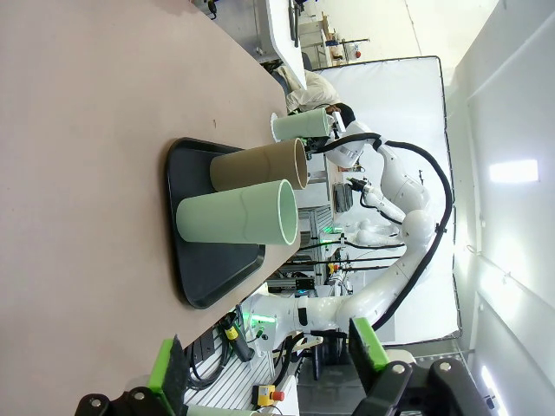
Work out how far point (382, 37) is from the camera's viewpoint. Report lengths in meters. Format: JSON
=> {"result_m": 4.078}
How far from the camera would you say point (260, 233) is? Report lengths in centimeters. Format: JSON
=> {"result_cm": 39.2}
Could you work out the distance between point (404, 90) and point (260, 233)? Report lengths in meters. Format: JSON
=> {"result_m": 3.419}
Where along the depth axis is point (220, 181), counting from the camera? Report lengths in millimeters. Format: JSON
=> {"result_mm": 533}
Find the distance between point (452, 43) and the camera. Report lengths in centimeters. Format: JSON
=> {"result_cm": 377.9}
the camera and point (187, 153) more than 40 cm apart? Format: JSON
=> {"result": true}
